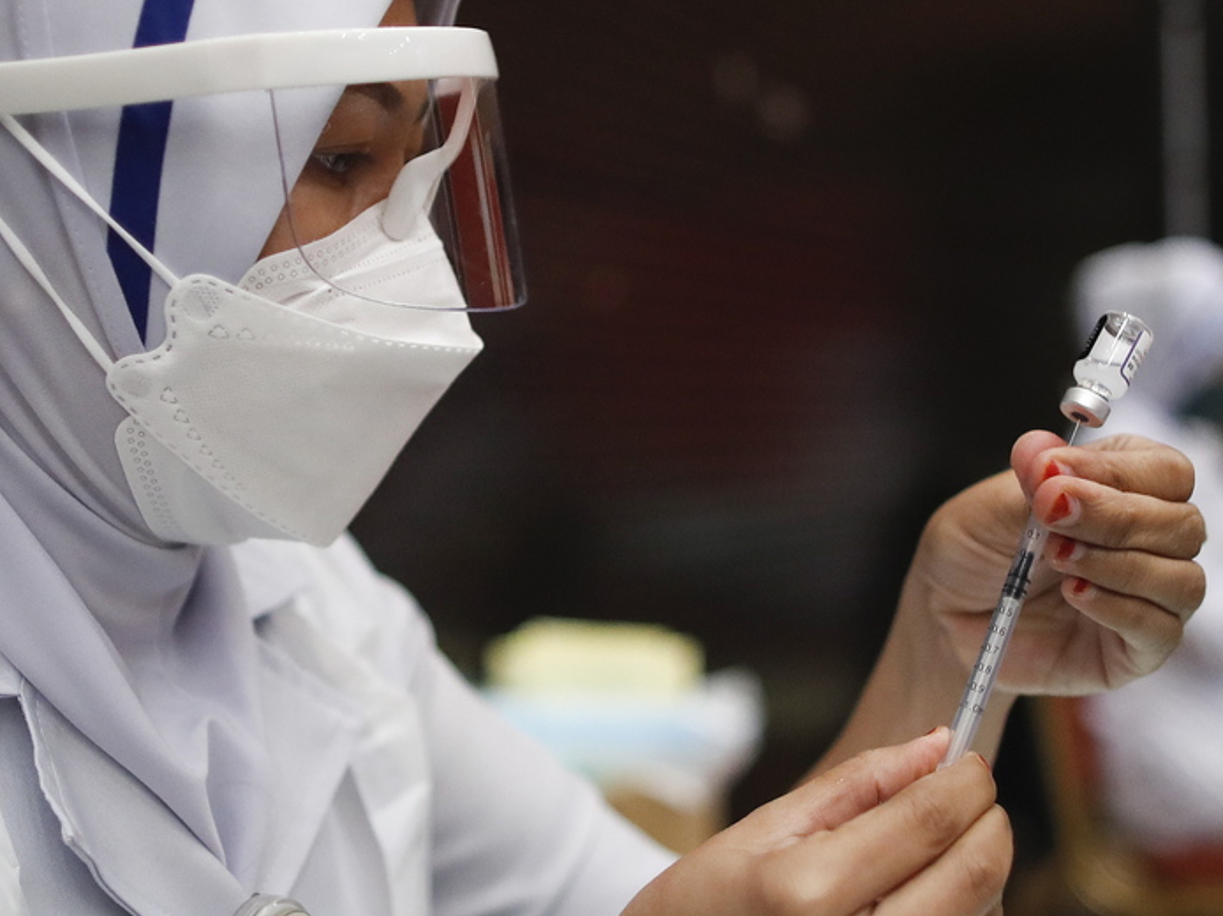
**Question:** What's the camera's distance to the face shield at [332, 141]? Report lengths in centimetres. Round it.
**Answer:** Maybe 61 cm.

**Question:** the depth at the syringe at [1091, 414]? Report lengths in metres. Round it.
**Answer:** Somewhere near 0.56 m.

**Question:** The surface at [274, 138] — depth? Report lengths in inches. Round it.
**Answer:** Roughly 23 in.

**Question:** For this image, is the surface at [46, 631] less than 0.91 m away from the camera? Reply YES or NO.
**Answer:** YES

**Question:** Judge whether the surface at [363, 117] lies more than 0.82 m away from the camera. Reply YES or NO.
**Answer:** NO

